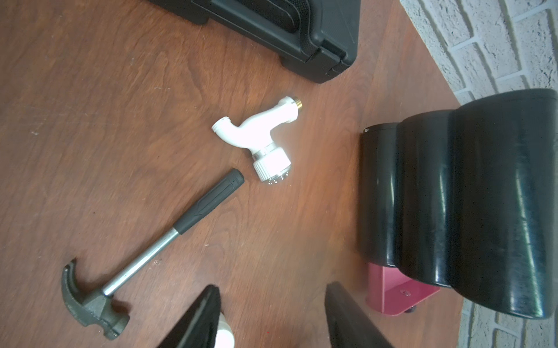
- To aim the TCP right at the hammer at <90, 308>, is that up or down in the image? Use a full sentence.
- To point straight at the hammer at <90, 308>, the robot's hand shifts in its camera picture down.
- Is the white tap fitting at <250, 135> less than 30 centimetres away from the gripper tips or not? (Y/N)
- Y
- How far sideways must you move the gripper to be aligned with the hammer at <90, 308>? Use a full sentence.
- The lateral offset of the hammer at <90, 308> from the gripper fingertips is 13.7 centimetres left.
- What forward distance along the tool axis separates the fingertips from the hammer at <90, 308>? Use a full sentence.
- In the gripper's forward direction, the gap from the tips to the hammer at <90, 308> measures 2.6 centimetres.
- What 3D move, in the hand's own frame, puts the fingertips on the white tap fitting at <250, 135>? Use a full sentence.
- The TCP reaches the white tap fitting at <250, 135> after a tool-frame translation of 2.5 centimetres left, 3.4 centimetres up and 13.6 centimetres forward.
